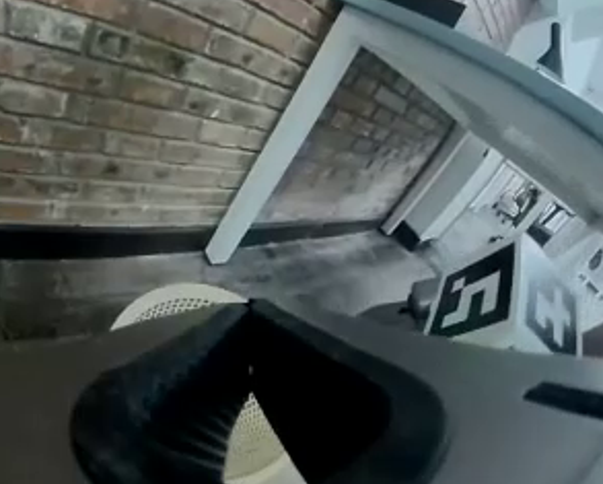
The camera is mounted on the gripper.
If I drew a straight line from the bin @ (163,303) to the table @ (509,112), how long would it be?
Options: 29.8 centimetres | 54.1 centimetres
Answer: 54.1 centimetres
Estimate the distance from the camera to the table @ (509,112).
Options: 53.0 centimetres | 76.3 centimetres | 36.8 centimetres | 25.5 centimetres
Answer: 36.8 centimetres
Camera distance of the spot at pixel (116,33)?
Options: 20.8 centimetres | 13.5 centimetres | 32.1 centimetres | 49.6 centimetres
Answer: 32.1 centimetres
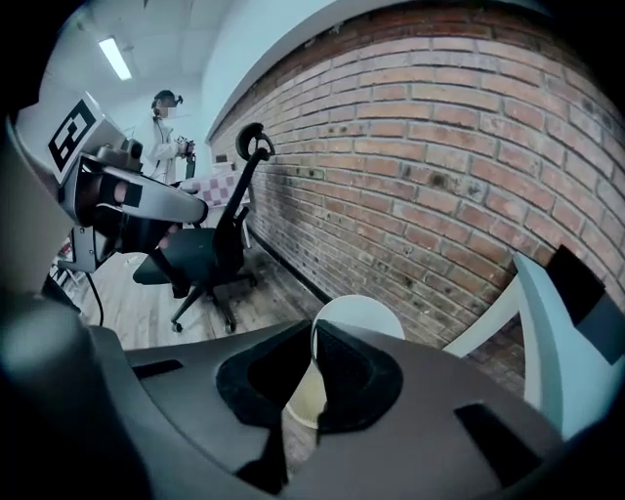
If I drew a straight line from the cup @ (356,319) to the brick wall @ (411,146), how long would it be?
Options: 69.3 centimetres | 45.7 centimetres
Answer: 45.7 centimetres
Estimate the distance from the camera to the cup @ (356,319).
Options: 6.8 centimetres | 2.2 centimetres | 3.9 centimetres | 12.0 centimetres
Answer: 12.0 centimetres
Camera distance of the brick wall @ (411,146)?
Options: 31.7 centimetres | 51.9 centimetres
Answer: 31.7 centimetres
